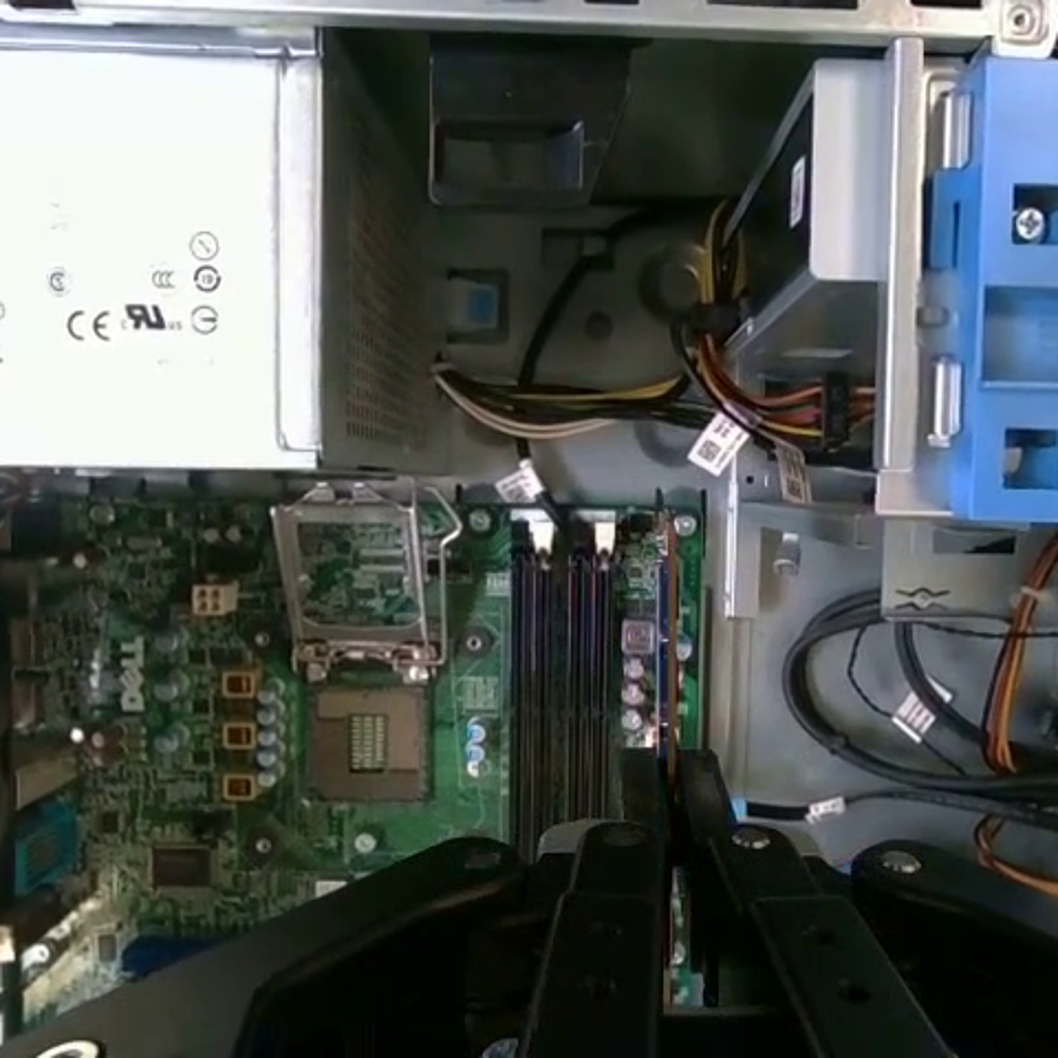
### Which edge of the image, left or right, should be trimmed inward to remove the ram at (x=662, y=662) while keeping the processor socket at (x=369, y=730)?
Right

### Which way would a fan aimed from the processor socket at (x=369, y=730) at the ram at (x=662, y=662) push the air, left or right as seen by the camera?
Right

